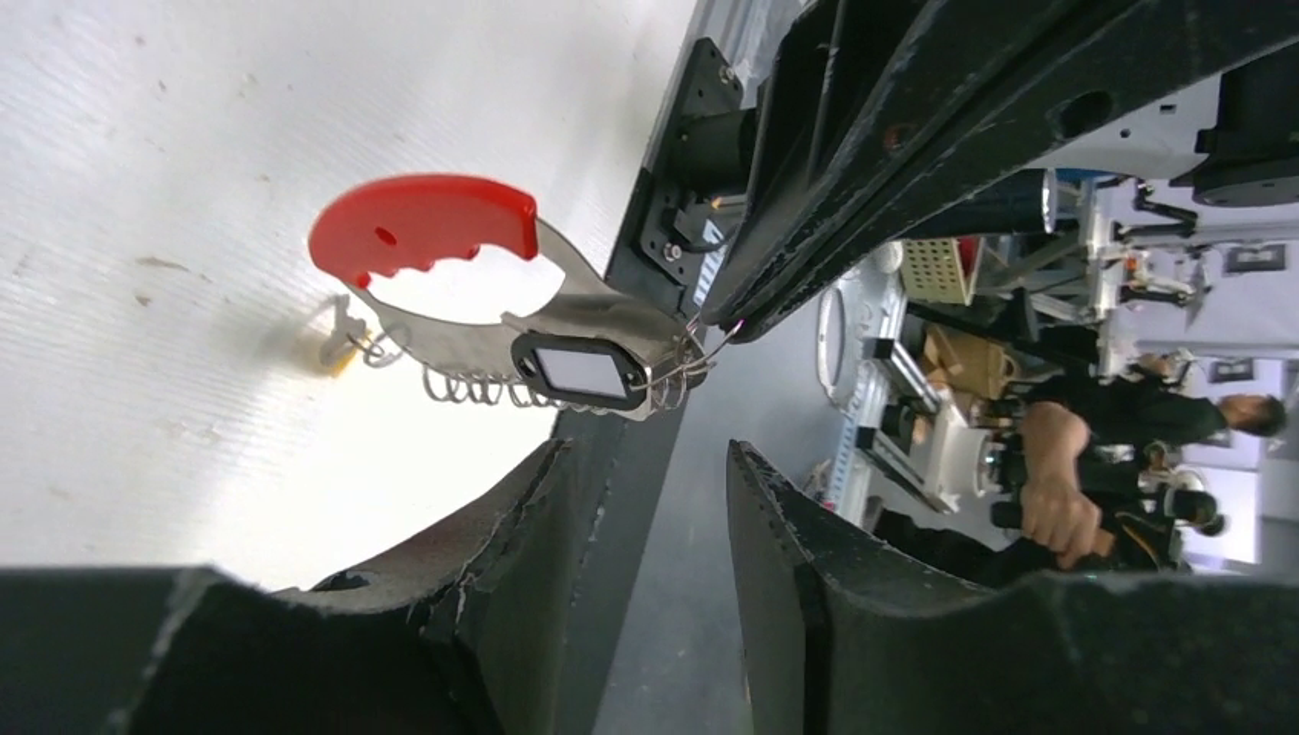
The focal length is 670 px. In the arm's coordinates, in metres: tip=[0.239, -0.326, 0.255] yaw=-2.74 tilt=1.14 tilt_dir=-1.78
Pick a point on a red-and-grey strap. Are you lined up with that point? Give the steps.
Red-and-grey strap: pixel (429, 230)
Going straight down, the gripper lands at: (249, 402)
Error right in the picture ≈ -0.007 m, after correcting for the viewing angle (in raw pixels, the point is right of the landing spot)
Error up in the picture ≈ 0.058 m
Picture right, in the arm's axes = (cos(yaw), sin(yaw)) = (cos(-2.74), sin(-2.74)) = (-0.920, -0.391)
Picture up, in the arm's axes = (-sin(yaw), cos(yaw)) = (0.391, -0.920)
Move = error right × picture right + error up × picture up = -0.007 × (-0.920, -0.391) + 0.058 × (0.391, -0.920) = (0.029, -0.051) m
Target = tip + move = (0.239, -0.326) + (0.029, -0.051) = (0.268, -0.377) m
Distance to move = √(0.029² + (-0.051)²) = 0.059 m
Lined up (within 0.02 m)? 0.059 ≥ 0.02, so no
